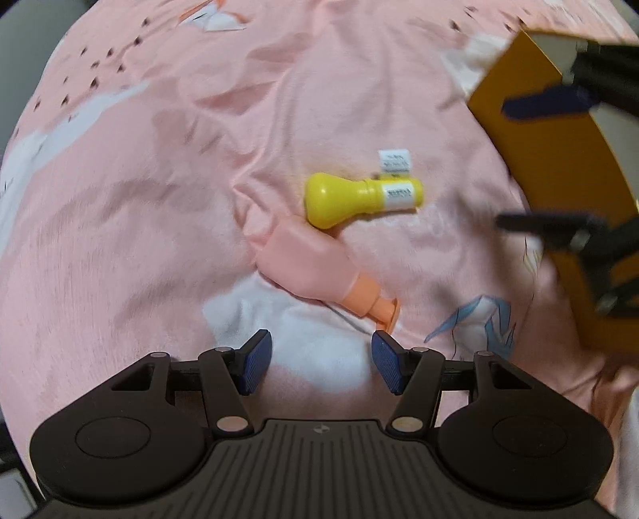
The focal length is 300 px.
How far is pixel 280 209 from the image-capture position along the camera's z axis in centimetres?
20.3

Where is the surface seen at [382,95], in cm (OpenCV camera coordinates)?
(5.1, -13.9, 20.8)

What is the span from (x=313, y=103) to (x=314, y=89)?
0.048ft

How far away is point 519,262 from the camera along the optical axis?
0.223 metres

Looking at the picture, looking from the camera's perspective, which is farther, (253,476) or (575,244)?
(575,244)

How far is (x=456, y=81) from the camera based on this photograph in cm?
21.4

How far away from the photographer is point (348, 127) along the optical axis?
0.205 metres

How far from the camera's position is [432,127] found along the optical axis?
20.7 cm

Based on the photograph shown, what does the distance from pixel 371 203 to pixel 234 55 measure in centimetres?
18.5

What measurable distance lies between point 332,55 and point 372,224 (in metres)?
0.155

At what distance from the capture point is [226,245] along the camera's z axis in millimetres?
174

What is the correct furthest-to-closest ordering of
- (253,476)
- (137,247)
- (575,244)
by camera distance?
(137,247), (575,244), (253,476)

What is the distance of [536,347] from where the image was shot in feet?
0.701

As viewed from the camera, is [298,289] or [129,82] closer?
[298,289]

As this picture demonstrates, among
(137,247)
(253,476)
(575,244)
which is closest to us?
(253,476)

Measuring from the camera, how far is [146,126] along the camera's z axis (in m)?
0.147

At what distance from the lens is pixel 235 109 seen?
8.41 inches

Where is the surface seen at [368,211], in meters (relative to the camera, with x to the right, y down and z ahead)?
(0.033, -0.038, 0.196)

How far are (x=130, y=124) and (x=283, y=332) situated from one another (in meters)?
0.159

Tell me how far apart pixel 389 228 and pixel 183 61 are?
9.93 inches

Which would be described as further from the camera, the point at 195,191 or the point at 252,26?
the point at 252,26

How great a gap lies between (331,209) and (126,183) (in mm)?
124

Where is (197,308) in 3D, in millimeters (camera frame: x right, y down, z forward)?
(-61, 20, 139)
